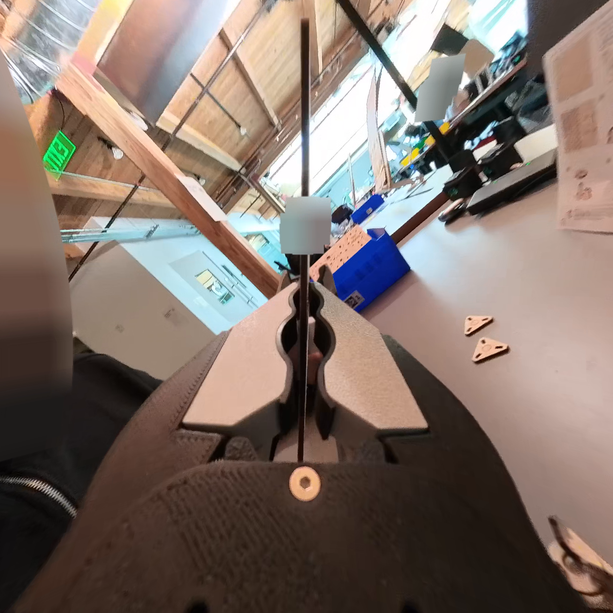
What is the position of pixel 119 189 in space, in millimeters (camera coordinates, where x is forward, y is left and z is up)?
(3612, 2629, 1639)

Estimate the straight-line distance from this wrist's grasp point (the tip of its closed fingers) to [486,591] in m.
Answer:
0.130

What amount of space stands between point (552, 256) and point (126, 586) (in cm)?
37.1

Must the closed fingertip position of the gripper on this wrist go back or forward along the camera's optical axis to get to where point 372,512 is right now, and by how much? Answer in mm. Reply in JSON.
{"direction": "back", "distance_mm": 107}

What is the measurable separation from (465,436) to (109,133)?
2.591 metres

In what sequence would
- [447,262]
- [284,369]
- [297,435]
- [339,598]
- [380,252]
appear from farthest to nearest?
[380,252]
[447,262]
[297,435]
[284,369]
[339,598]

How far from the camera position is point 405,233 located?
78.0 cm

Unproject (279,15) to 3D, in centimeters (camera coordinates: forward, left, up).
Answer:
(355.0, 37.2, 401.7)

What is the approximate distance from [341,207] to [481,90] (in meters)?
1.440

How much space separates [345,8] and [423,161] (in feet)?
10.198

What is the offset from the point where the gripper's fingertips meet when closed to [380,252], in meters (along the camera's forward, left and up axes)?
(0.356, -0.146, 0.092)

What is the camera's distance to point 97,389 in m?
0.369

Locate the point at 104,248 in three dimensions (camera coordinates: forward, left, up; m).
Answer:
(3.993, 3.130, 0.900)

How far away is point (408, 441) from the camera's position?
61 millimetres

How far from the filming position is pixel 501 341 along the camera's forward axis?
230mm

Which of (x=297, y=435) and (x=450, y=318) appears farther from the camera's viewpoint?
(x=297, y=435)

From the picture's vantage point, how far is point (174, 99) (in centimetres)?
332.9

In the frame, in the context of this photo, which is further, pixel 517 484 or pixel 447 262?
pixel 447 262

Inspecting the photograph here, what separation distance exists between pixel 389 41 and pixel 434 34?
0.800m

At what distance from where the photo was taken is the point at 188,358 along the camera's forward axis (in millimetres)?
4326

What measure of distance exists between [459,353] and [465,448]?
227 mm

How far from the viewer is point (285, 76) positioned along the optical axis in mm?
4718

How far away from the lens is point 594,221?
24.4 cm

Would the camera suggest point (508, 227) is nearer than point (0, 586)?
No

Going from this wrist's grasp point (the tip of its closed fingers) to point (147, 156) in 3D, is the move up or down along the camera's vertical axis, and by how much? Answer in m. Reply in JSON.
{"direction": "up", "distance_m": 1.061}

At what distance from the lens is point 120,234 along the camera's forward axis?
374.0 centimetres

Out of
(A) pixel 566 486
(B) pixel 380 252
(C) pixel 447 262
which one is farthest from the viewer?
(B) pixel 380 252
